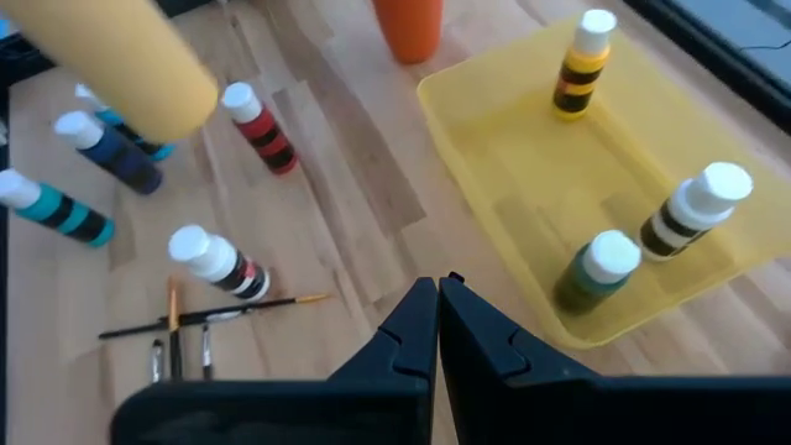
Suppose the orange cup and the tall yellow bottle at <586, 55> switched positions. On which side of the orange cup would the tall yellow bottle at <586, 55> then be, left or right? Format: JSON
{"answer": "left"}
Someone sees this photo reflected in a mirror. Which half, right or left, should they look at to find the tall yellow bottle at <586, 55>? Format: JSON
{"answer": "left"}
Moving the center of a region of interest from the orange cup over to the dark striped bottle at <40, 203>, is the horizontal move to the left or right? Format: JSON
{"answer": "left"}
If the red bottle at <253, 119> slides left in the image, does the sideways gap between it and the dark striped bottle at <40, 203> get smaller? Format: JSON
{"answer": "yes"}
